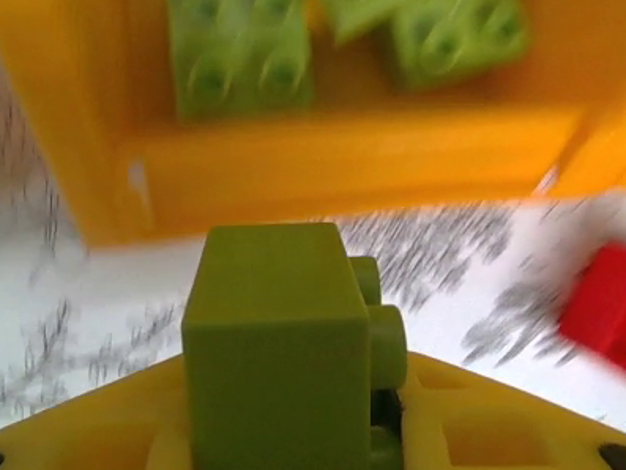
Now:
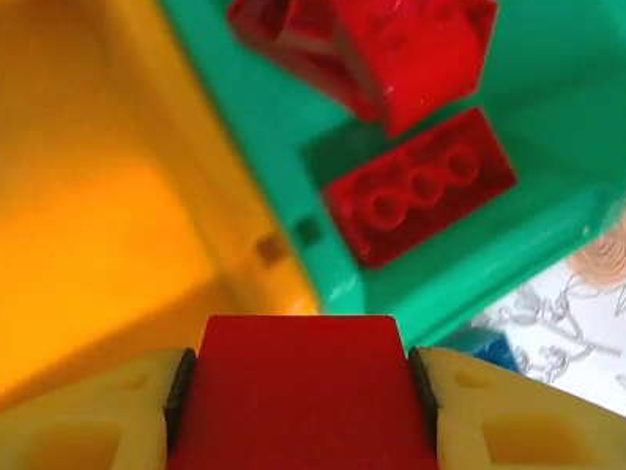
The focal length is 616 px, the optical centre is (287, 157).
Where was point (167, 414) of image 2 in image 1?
on the gripper
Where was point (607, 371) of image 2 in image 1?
out of view
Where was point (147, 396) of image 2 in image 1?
on the gripper
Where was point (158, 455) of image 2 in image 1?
on the gripper
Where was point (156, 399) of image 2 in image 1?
on the gripper
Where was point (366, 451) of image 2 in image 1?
on the gripper
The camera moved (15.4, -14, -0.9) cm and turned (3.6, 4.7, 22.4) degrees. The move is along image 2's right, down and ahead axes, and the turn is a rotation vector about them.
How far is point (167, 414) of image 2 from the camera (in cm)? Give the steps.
Match in image 1: it moves with the camera, so can't triangulate
Estimated depth: about 7.0 cm
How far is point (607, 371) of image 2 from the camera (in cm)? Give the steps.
Match in image 1: out of view, so can't triangulate
Estimated depth: about 24.3 cm
